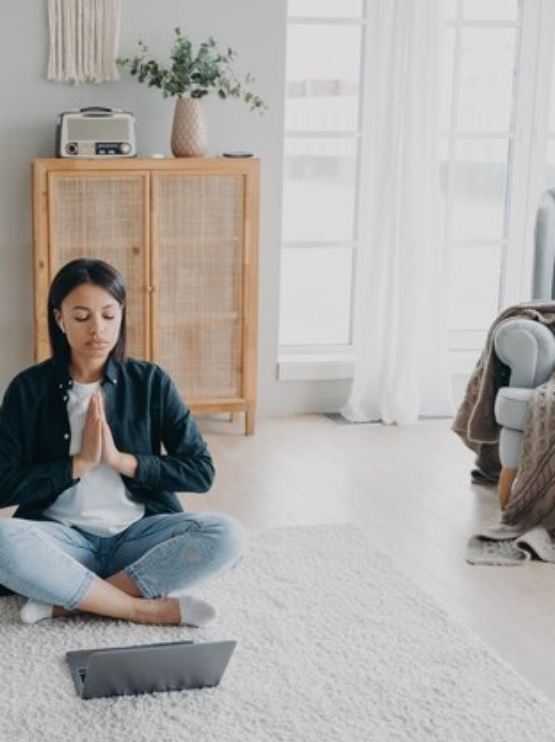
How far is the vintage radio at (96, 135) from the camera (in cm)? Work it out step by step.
Edge pixels: (57, 133), (135, 131)
Actual span ~ 28.9 cm
Apparent span = sqrt((135 - 57)**2 + (133 - 131)**2) = 78 px
Focal length ~ 1130 px
Depth = focal length * actual span / apparent span = 1130 * 28.9 / 78 = 418.7 cm
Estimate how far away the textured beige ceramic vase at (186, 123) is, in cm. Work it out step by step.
Edge pixels: (188, 96), (187, 158)
Actual span ~ 23.0 cm
Apparent span = sqrt((188 - 187)**2 + (158 - 96)**2) = 62 px
Depth = focal length * actual span / apparent span = 1130 * 23.0 / 62 = 419.2 cm
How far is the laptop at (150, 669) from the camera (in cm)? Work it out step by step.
Edge pixels: (67, 668), (234, 652)
Actual span ~ 32.5 cm
Apparent span = sqrt((234 - 67)**2 + (668 - 652)**2) = 168 px
Depth = focal length * actual span / apparent span = 1130 * 32.5 / 168 = 218.6 cm
